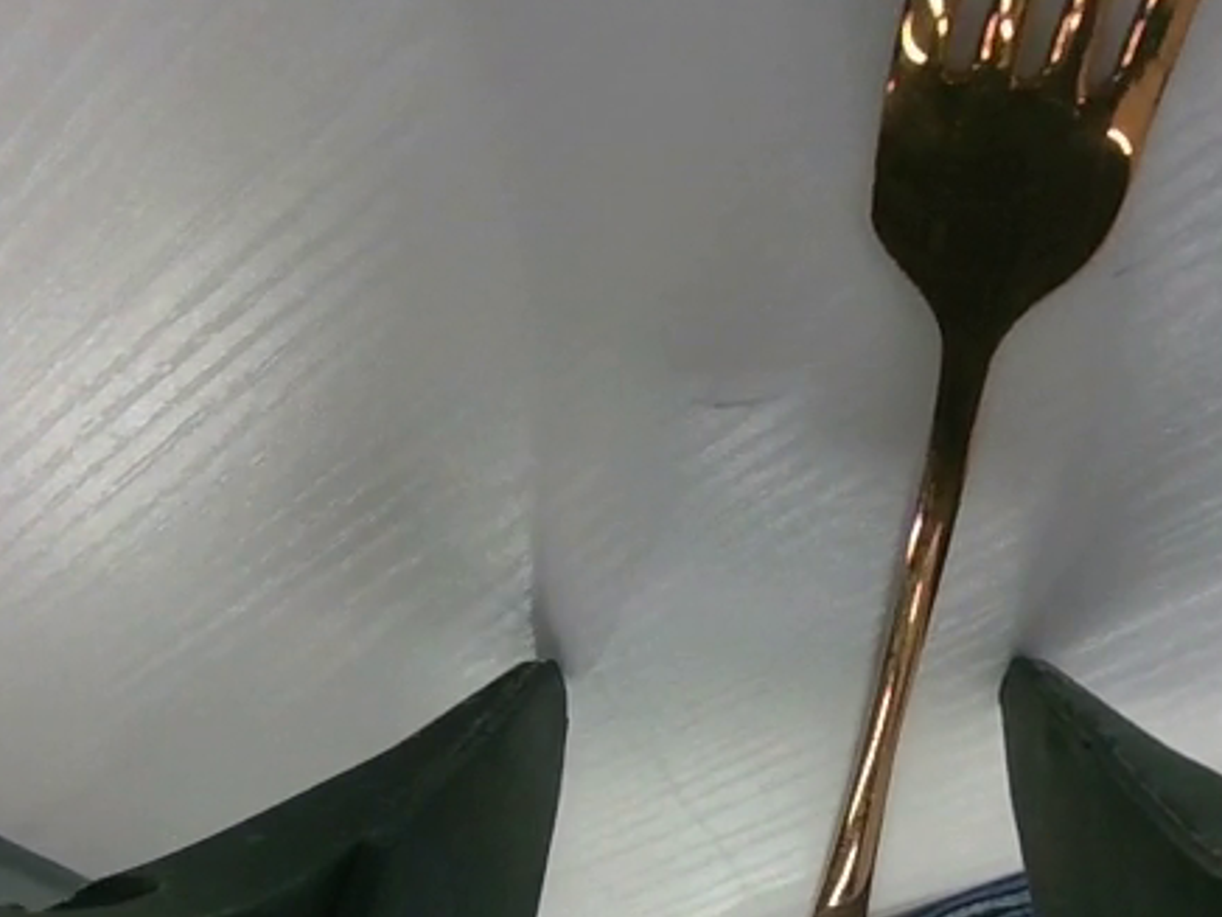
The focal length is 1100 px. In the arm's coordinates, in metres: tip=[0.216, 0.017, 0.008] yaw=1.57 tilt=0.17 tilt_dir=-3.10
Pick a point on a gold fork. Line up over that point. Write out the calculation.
Gold fork: pixel (1013, 141)
Going straight down, the gripper lands at: (781, 685)
Error right in the picture ≈ 0.022 m
Error up in the picture ≈ 0.075 m
Picture right, in the arm's axes = (cos(yaw), sin(yaw)) = (cos(1.57), sin(1.57)) = (0.001, 1.000)
Picture up, in the arm's axes = (-sin(yaw), cos(yaw)) = (-1.000, 0.001)
Move = error right × picture right + error up × picture up = 0.022 × (0.001, 1.000) + 0.075 × (-1.000, 0.001) = (-0.075, 0.022) m
New position = tip + move = (0.216, 0.017) + (-0.075, 0.022) = (0.141, 0.039) m
Distance to move = √((-0.075)² + 0.022²) = 0.078 m
Lined up already (within 0.02 m)? 0.078 ≥ 0.02, so no
